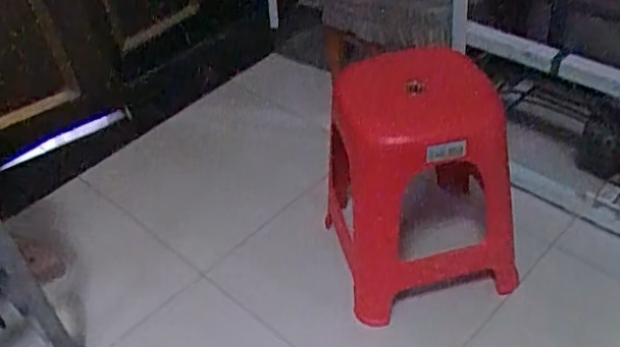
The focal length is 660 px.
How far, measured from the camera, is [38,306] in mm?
1497

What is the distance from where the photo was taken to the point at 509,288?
1.59m

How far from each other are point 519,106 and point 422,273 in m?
0.93

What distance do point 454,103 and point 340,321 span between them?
2.172 feet

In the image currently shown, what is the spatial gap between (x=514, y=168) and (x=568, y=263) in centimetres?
36.4

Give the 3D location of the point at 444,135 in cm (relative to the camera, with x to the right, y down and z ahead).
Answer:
(27.5, -7.7, 134.5)

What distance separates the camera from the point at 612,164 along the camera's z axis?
1.85 metres

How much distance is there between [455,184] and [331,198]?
1.473 ft

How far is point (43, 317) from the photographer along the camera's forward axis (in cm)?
150.3

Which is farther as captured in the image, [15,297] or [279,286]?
[279,286]

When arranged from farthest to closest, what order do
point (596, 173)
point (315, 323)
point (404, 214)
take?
1. point (596, 173)
2. point (315, 323)
3. point (404, 214)

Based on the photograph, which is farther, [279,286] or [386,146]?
[279,286]

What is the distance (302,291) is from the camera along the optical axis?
173.9 cm

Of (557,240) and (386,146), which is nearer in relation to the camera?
(386,146)

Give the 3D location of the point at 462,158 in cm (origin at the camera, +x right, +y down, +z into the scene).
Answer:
(31.6, -3.2, 136.1)

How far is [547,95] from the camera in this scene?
7.194 ft

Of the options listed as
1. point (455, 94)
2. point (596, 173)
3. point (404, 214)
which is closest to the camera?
point (455, 94)

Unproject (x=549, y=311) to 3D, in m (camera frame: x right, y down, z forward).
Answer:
(0.642, 0.372, 1.762)

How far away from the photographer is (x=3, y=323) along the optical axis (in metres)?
1.51

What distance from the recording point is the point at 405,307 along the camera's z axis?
5.305 feet

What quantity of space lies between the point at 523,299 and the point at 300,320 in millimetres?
606

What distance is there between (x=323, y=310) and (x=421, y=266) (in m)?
0.32

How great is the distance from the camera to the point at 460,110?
1344mm
